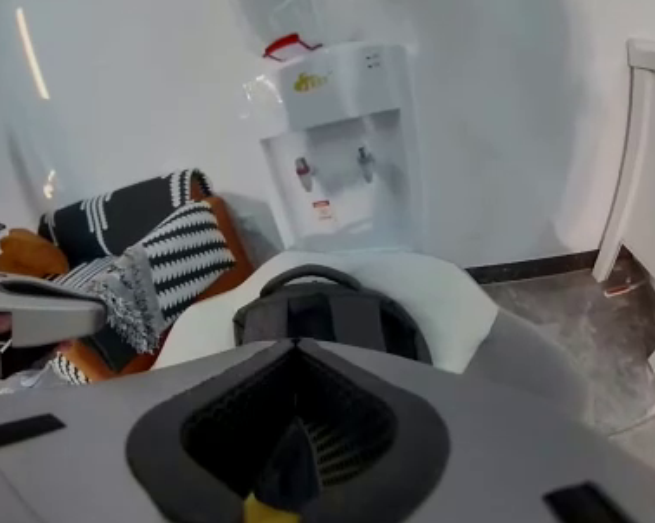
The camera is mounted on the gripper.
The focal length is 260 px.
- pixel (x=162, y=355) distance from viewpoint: 0.514m
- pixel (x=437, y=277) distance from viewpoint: 0.407m
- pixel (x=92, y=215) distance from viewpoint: 0.954m
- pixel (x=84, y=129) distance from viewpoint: 0.744m
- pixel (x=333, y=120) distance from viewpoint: 0.369m
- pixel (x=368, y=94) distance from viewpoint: 0.337m
